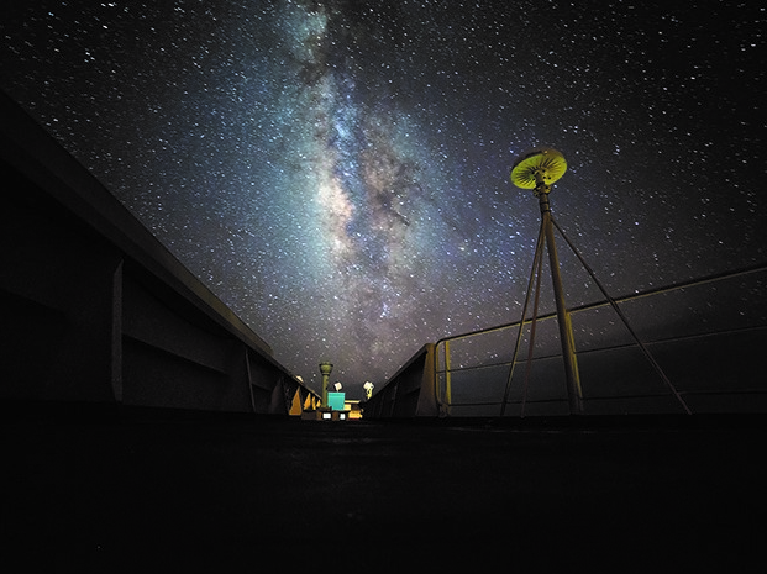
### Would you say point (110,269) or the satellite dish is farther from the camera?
The satellite dish.

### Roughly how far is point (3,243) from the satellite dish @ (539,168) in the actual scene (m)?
Looks like 4.18 m.

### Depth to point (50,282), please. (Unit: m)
Point (50,282) sits about 2.07 m away.

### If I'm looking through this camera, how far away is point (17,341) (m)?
Point (17,341) sits about 2.01 m away.

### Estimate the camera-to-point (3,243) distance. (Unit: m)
It's 1.94 m away.

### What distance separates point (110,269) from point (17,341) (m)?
That's roughly 0.47 m.

